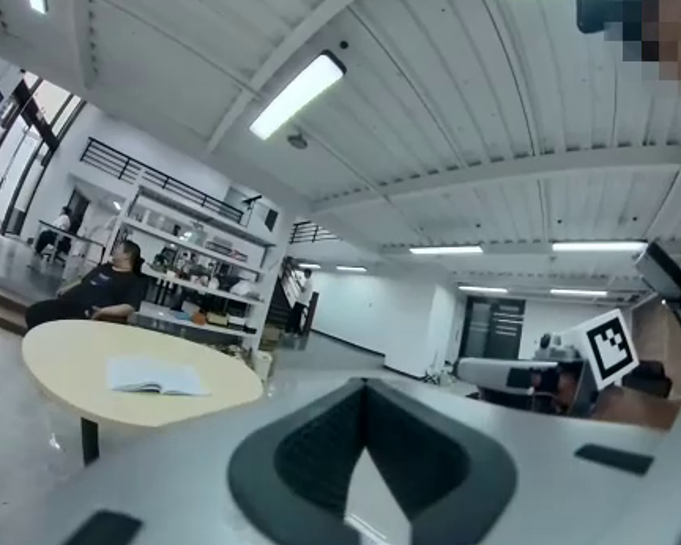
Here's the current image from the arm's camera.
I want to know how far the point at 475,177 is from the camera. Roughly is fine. 79 inches.
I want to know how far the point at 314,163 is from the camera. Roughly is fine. 111 inches.
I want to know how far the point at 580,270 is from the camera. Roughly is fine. 129 inches.
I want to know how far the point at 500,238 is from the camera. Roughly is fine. 129 inches.
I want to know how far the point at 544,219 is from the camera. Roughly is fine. 93 inches.
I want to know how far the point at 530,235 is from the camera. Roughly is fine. 113 inches.
